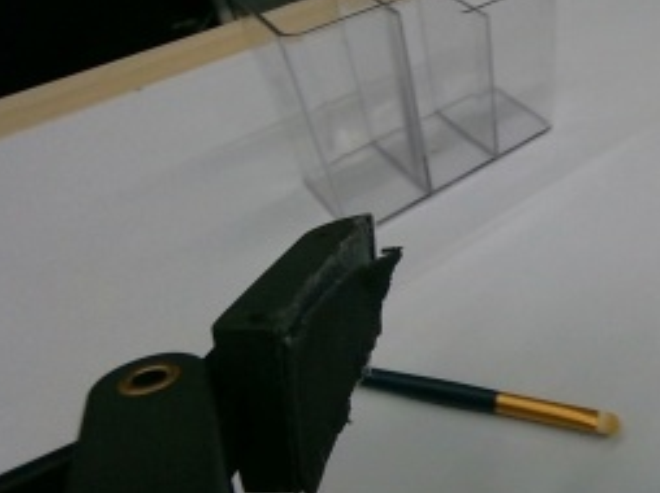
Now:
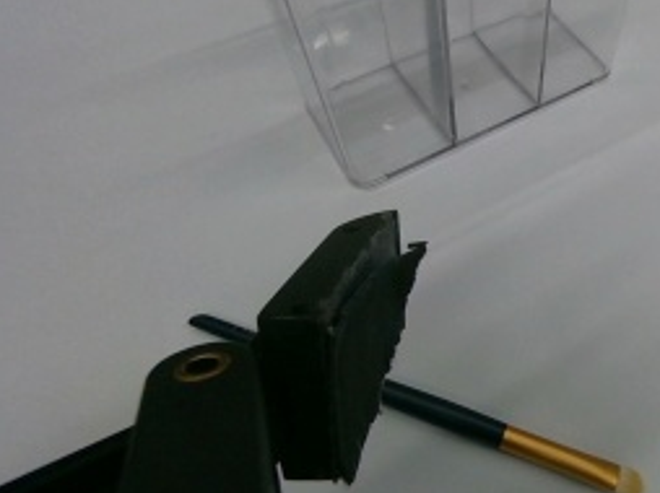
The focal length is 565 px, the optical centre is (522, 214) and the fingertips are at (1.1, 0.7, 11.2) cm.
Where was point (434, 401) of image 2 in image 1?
[430, 381]
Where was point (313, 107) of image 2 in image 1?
[312, 179]
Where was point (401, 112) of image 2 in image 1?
[384, 175]
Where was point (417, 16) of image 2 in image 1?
[391, 92]
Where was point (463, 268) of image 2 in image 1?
[447, 283]
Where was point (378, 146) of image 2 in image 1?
[366, 202]
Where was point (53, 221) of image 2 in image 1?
[93, 294]
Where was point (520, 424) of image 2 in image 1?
[510, 389]
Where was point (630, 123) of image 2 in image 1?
[573, 162]
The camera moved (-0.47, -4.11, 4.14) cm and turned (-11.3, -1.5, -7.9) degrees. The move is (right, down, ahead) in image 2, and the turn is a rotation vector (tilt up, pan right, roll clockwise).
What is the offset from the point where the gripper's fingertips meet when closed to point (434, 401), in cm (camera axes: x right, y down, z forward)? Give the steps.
In image 1: (430, 381)
Lens distortion: small
Without the rotation = (430, 381) rotated by (11.3, 1.5, 7.9) degrees = (434, 252)
Shift in y = 252 − 401 = -149 px
Pixels from centre = 252 − 214 = 38 px
Depth = (focal length × move down − pixels from centre × move ahead) ÷ shift = (565 × (-4.11) − 38 × 4.14) ÷ (-149) = (-2322.15 − 157.32) ÷ (-149) = -2479.47 ÷ (-149) = 16.6 cm
Right of the camera = (x − centre x) × depth ÷ focal length = (434 − 522) × 16.6 ÷ 565 = -2.6 cm
Down from the camera = (y − centre y) × depth ÷ focal length = (401 − 214) × 16.6 ÷ 565 = 5.5 cm
From the fingertips = (right, down, depth) − fingertips = (-2.6, 5.5, 16.6) − (1.1, 0.7, 11.2) = (-3.7, 4.8, 5.4) cm
If I closed now, would that point be between the fingertips? no
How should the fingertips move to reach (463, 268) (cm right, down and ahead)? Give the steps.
In image 1: (447, 283)
Lens distortion: small
Without the rotation = (447, 283) rotated by (11.3, 1.5, 7.9) degrees = (461, 162)
Shift in y = 162 − 268 = -106 px
Pixels from centre = 162 − 214 = -52 px
Depth = (focal length × move down − pixels from centre × move ahead) ÷ shift = (565 × (-4.11) − (-52) × 4.14) ÷ (-106) = (-2322.15 − (-215.28)) ÷ (-106) = -2106.87 ÷ (-106) = 19.9 cm
Right of the camera = (x − centre x) × depth ÷ focal length = (463 − 522) × 19.9 ÷ 565 = -2.1 cm
Down from the camera = (y − centre y) × depth ÷ focal length = (268 − 214) × 19.9 ÷ 565 = 1.9 cm
From the fingertips = (right, down, depth) − fingertips = (-2.1, 1.9, 19.9) − (1.1, 0.7, 11.2) = (-3.2, 1.2, 8.7) cm
If I closed now, would that point be between the fingertips? no
